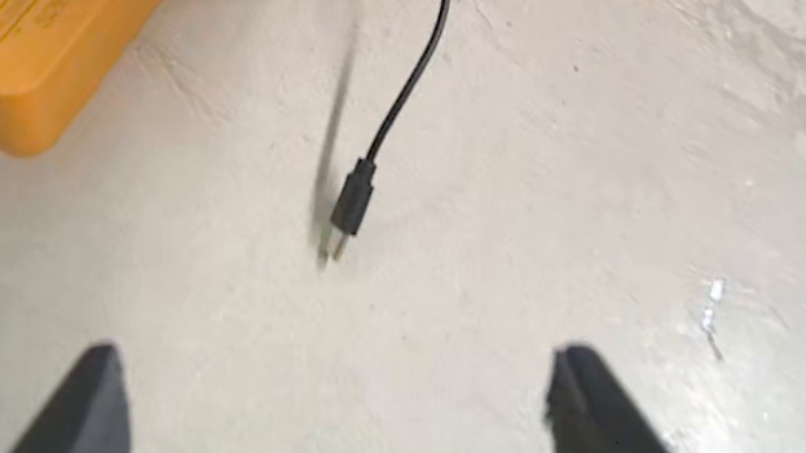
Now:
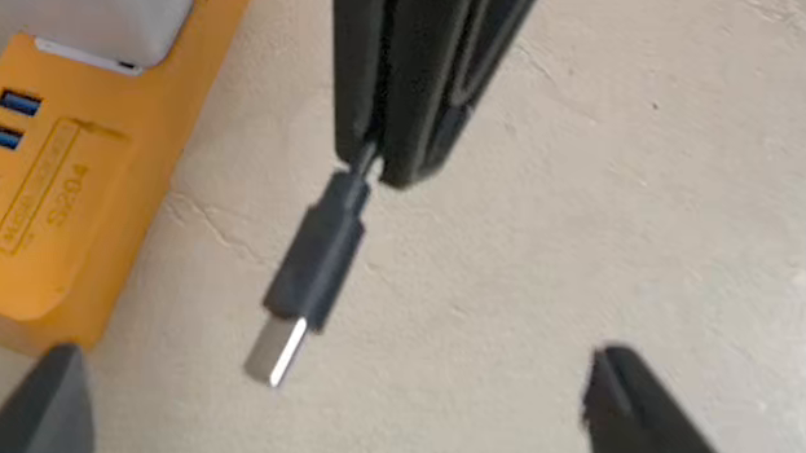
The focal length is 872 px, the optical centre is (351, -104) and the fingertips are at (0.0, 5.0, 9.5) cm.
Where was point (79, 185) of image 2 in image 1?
[67, 0]
